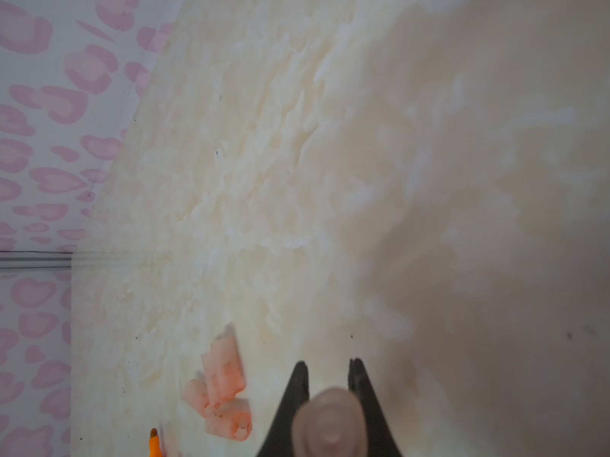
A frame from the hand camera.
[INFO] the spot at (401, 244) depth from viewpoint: 114 millimeters
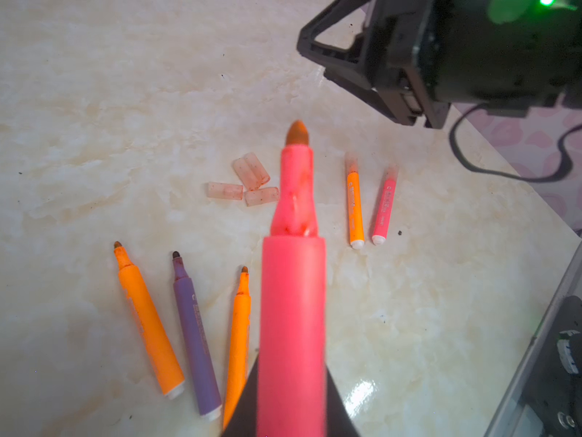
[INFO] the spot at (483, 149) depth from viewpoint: 487 millimeters
